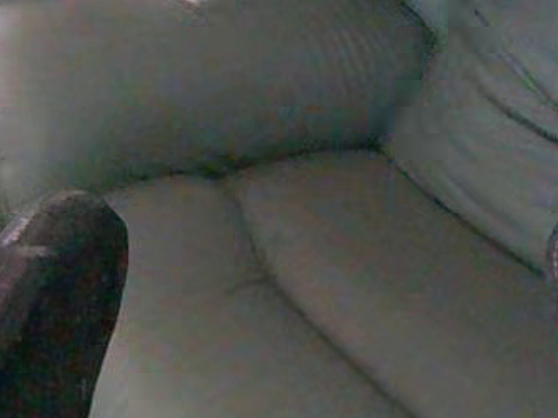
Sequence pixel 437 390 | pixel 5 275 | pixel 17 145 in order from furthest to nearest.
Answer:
1. pixel 17 145
2. pixel 437 390
3. pixel 5 275

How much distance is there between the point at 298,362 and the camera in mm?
529

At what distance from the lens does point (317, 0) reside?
2.891 ft

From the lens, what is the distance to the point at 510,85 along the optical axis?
0.739 m

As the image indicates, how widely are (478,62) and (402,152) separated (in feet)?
0.474

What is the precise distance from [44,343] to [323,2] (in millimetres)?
867

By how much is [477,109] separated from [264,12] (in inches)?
11.27

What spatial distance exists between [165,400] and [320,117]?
456mm

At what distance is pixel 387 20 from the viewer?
35.28 inches

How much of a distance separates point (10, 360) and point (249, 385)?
1.481 feet

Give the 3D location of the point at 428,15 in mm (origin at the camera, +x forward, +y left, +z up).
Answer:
(931, -208, 269)

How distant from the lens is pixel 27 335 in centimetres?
6.7

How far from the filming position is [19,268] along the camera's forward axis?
0.073 metres

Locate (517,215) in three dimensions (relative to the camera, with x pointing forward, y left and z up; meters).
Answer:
(0.707, -0.250, -0.007)

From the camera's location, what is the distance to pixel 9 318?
0.217 ft

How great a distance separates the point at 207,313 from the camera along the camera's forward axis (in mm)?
550

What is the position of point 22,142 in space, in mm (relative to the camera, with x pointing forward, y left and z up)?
(699, 263, 69)

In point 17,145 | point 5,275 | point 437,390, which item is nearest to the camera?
point 5,275

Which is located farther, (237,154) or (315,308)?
(237,154)

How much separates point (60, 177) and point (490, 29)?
1.684ft

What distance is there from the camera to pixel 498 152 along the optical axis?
2.365 ft

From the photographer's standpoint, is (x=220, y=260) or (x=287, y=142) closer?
(x=220, y=260)
